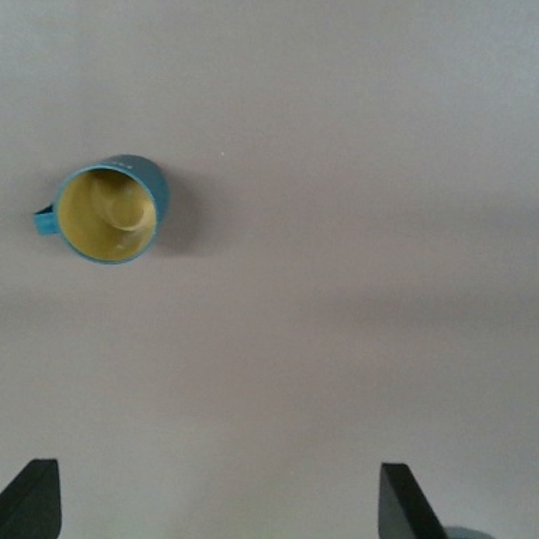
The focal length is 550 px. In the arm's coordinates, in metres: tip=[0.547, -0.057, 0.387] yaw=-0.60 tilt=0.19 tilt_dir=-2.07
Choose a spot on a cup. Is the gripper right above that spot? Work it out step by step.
Cup: at (107, 211)
Going straight down, the gripper lands at: (237, 218)
Gap right in the picture: about -0.126 m
Gap up in the picture: about 0.008 m
Picture right, in the arm's axes = (cos(yaw), sin(yaw)) = (cos(-0.60), sin(-0.60)) = (0.825, -0.565)
Picture up, in the arm's axes = (-sin(yaw), cos(yaw)) = (0.565, 0.825)
Move = gap right * picture right + gap up * picture up = -0.126 * (0.825, -0.565) + 0.008 * (0.565, 0.825) = (-0.099, 0.078) m
New position = tip + move = (0.547, -0.057) + (-0.099, 0.078) = (0.448, 0.021) m
Distance to move = sqrt((-0.099)^2 + 0.078^2) = 0.126 m
Lined up (within 0.02 m)? 0.126 >= 0.02, so no
